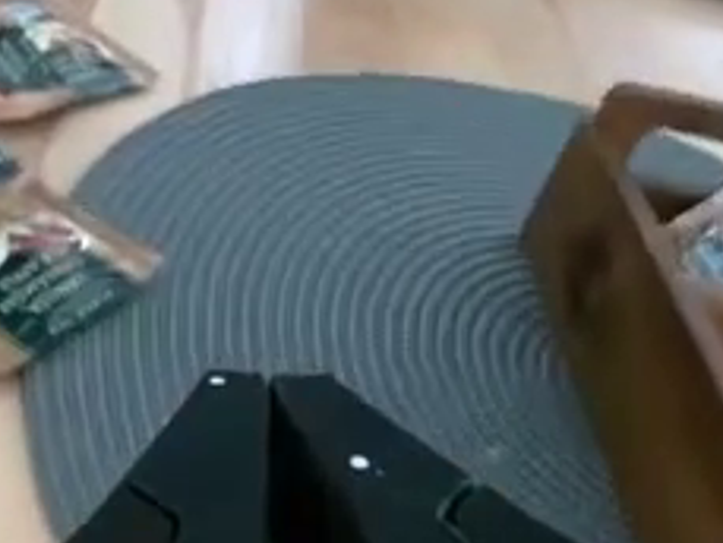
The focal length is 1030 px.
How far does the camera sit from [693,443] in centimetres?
26.7

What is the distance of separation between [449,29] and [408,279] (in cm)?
21.3

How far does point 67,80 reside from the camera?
1.200 ft

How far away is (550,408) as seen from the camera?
1.040 feet

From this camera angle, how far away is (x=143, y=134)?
35.8 cm

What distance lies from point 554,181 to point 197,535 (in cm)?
30.9

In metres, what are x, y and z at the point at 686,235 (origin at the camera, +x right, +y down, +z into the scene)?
(0.100, -0.012, 0.348)

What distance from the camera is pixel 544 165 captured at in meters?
0.43

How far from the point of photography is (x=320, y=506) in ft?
0.27

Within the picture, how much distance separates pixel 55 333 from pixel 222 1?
24.1 centimetres

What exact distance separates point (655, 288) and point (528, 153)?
15.3cm

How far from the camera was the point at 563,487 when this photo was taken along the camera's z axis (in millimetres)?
293

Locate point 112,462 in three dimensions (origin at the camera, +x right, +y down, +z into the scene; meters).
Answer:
(-0.061, 0.047, 0.245)

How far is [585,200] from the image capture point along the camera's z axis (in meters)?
0.34

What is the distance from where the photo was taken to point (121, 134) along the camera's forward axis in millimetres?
355

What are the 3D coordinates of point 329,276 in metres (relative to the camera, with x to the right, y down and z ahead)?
(-0.011, 0.001, 0.331)

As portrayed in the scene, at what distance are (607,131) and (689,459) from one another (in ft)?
0.40
